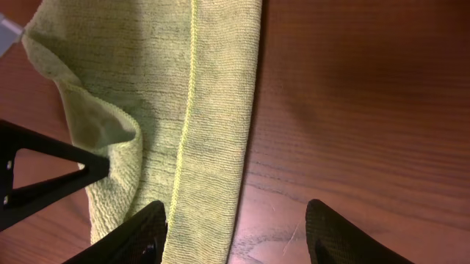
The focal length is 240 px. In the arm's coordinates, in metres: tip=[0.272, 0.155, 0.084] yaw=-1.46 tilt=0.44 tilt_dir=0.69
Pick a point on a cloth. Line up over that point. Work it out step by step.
Cloth: pixel (147, 61)
Going straight down, the gripper lands at: (264, 168)
Offset right in the picture ≈ -0.100 m
Offset up in the picture ≈ 0.087 m
Picture right, in the arm's axes = (cos(yaw), sin(yaw)) = (cos(-1.46), sin(-1.46)) = (0.111, -0.994)
Picture up, in the arm's axes = (-sin(yaw), cos(yaw)) = (0.994, 0.111)
Move = offset right × picture right + offset up × picture up = -0.100 × (0.111, -0.994) + 0.087 × (0.994, 0.111) = (0.075, 0.109) m
Goal = tip + move = (0.272, 0.155) + (0.075, 0.109) = (0.347, 0.264) m
Length of the move = √(0.075² + 0.109²) = 0.132 m
Already lined up (within 0.02 m)? 0.132 ≥ 0.02, so no
